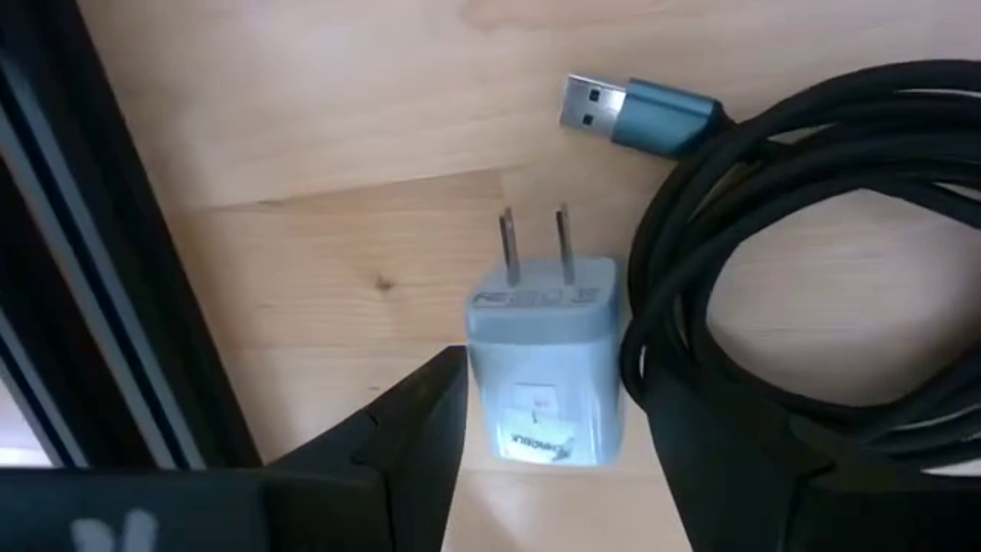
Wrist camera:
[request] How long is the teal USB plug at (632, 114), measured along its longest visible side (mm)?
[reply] around 32 mm
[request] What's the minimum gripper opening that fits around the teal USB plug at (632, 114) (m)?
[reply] Around 0.013 m across.
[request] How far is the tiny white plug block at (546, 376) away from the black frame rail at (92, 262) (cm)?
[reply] 13.5 cm or so.
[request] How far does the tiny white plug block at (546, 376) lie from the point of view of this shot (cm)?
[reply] Close to 9.9 cm.
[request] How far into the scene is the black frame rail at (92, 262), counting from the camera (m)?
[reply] The depth is 0.141 m.
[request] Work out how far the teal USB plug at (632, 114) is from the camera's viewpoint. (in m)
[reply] Estimated at 0.102 m.
